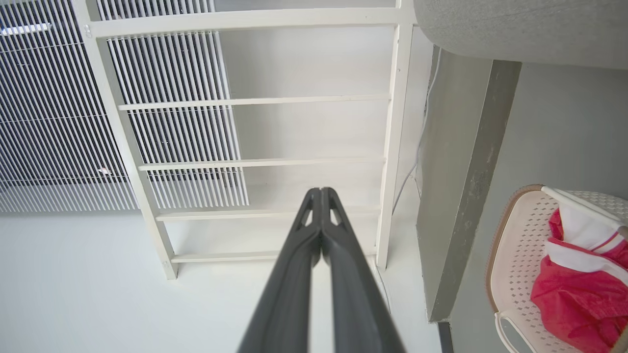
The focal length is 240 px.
[request] In this picture, how far from the camera is the surface at (110, 93)? (in inches)
[reply] 26.3 inches
[request] which is nearer, the surface at (511, 25) or the surface at (332, 116)
[reply] The surface at (511, 25)
[request] How far off is the surface at (199, 137) from whoever took this picture? (in inches)
[reply] 30.3 inches
